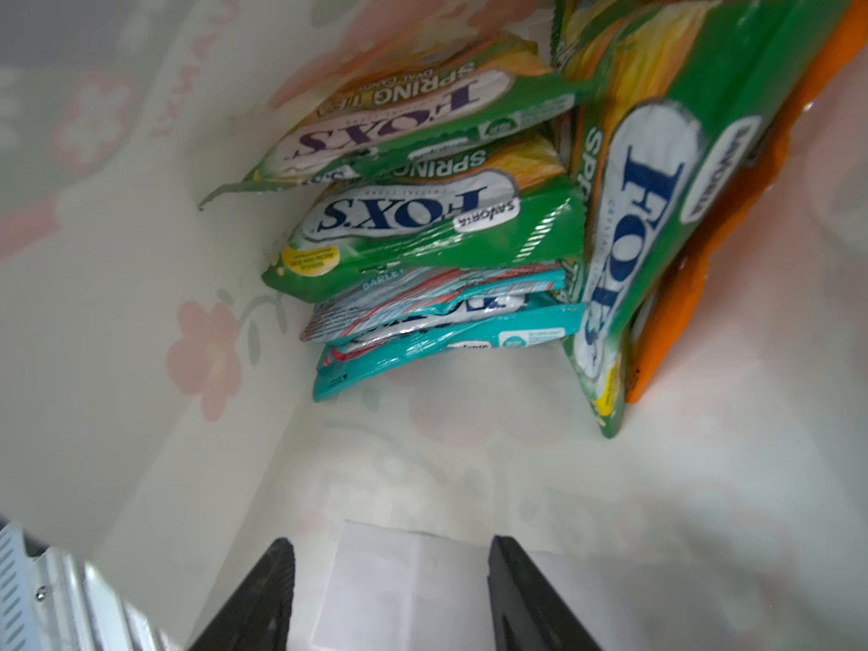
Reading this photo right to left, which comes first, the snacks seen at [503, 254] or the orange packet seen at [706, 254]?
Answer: The orange packet
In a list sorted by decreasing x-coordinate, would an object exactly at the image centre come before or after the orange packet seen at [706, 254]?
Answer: After
